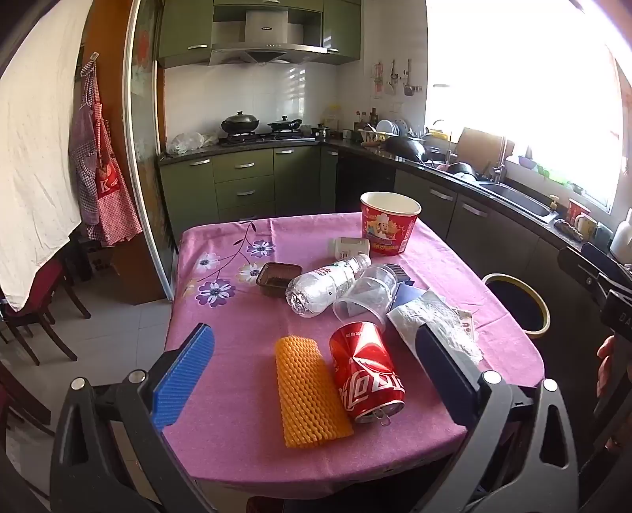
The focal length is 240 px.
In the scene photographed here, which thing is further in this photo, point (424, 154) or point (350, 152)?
point (350, 152)

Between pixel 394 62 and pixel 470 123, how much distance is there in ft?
2.848

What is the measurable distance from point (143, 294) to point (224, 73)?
1947mm

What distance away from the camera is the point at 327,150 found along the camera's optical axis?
5.754ft

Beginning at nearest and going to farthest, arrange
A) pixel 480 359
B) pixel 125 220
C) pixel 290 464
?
1. pixel 290 464
2. pixel 480 359
3. pixel 125 220

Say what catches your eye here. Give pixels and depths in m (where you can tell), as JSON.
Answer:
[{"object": "white paper towel", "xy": [434, 323]}, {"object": "pink tablecloth", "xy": [237, 336], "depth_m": 0.326}, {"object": "crushed red cola can", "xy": [364, 375], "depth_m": 0.214}, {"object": "sink", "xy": [517, 197], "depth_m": 0.883}, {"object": "clear plastic bottle", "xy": [328, 283]}, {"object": "clear cup", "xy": [367, 296]}]

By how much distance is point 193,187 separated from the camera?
5.210 ft

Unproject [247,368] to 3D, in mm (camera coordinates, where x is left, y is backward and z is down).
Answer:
(85, -281, 140)

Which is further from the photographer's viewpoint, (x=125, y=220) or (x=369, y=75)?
(x=369, y=75)

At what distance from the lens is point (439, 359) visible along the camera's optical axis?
0.079m

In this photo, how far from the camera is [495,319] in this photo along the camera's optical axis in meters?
0.342

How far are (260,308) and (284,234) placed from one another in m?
0.239

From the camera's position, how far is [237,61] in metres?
1.553

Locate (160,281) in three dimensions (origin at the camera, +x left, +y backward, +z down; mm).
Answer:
(934, -1266, 138)

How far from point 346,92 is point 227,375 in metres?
2.554

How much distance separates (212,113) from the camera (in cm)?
176.0

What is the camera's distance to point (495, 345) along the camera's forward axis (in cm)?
29.5

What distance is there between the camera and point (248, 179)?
1746 mm
